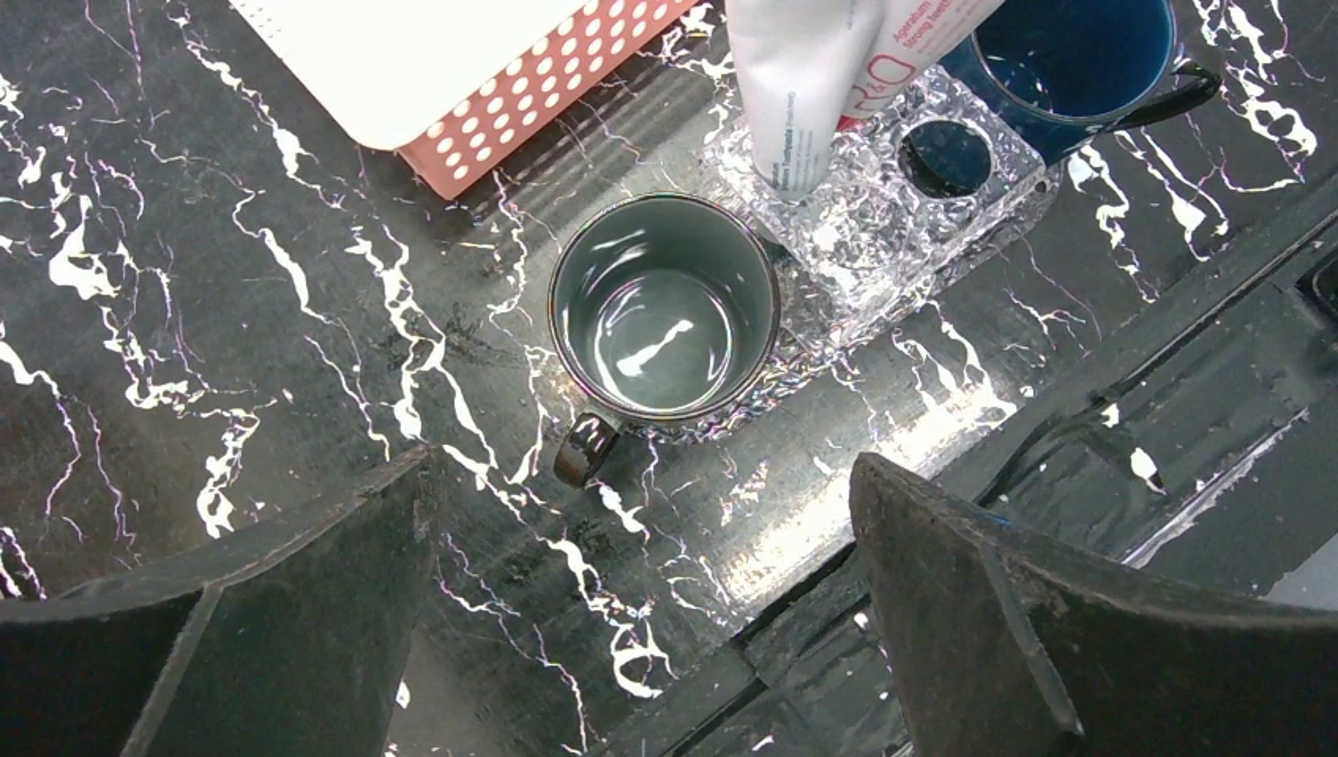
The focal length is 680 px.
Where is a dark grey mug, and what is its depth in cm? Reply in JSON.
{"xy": [661, 290], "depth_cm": 34.4}
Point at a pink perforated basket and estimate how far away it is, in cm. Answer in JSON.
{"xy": [541, 82], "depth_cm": 32.4}
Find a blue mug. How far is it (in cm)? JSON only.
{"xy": [1061, 62], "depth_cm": 34.5}
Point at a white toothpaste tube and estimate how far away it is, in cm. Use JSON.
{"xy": [893, 62], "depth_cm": 20.5}
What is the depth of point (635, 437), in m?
0.346
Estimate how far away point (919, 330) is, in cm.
35.5
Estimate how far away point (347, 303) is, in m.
0.354
